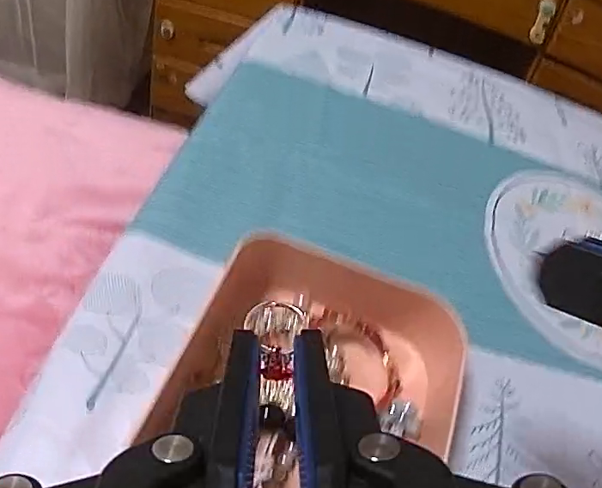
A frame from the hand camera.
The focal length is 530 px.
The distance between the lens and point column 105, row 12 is 1067 millimeters.
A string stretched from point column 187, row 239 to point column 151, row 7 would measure 1069 millimeters.
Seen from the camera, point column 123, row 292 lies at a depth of 285 millimeters.
